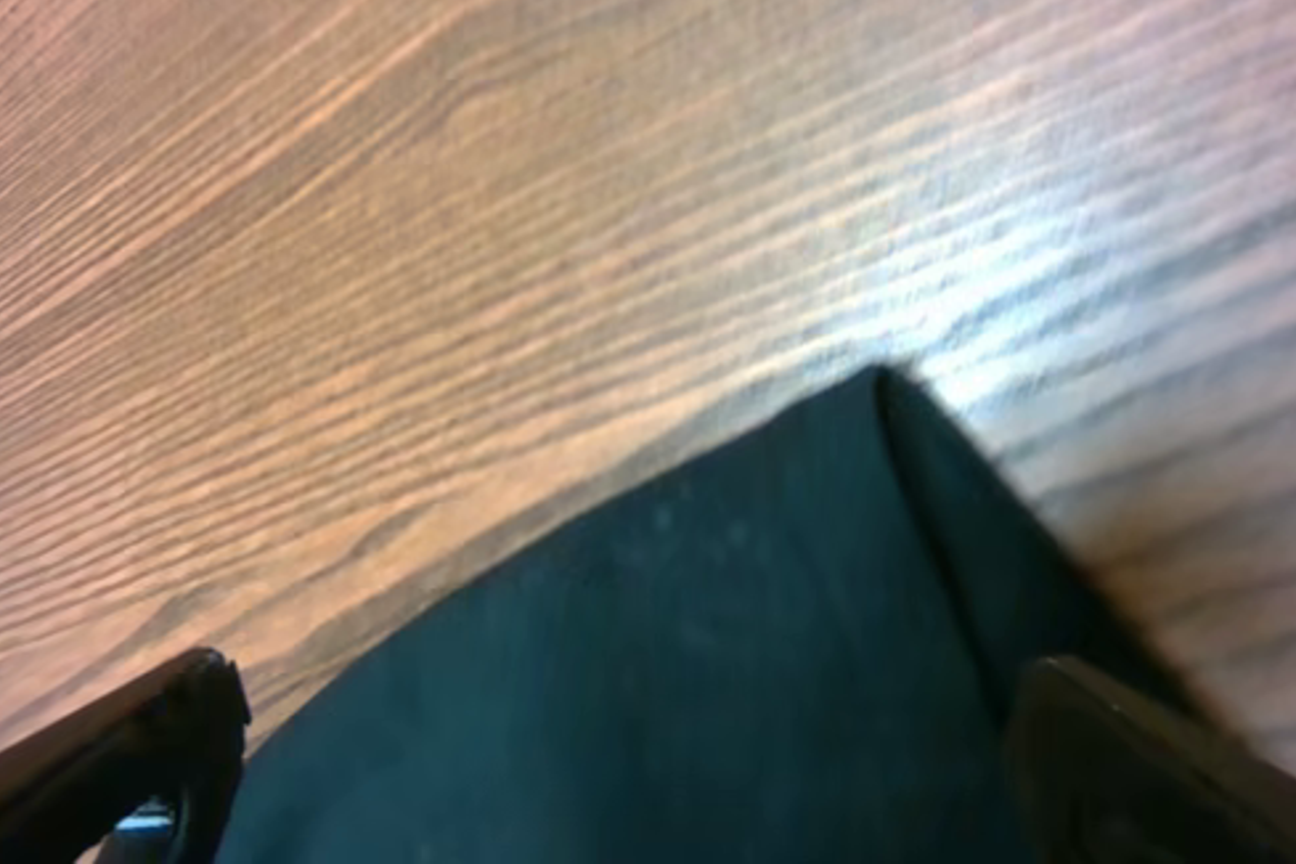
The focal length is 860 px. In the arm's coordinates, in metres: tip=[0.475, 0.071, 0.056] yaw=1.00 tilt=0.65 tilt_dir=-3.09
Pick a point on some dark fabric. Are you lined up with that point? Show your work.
Dark fabric: at (706, 690)
Going straight down, the gripper lands at: (772, 607)
Offset right in the image: about -0.014 m
Offset up in the image: about -0.016 m
Image right, in the arm's axes = (cos(yaw), sin(yaw)) = (cos(1.00), sin(1.00)) = (0.540, 0.841)
Image up, in the arm's axes = (-sin(yaw), cos(yaw)) = (-0.841, 0.540)
Move = offset right * image right + offset up * image up = -0.014 * (0.540, 0.841) + (-0.016) * (-0.841, 0.540) = (0.006, -0.020) m
Goal = tip + move = (0.475, 0.071) + (0.006, -0.020) = (0.481, 0.051) m
Distance to move = sqrt(0.006^2 + (-0.020)^2) = 0.021 m
Lined up (within 0.02 m)? 0.021 >= 0.02, so no
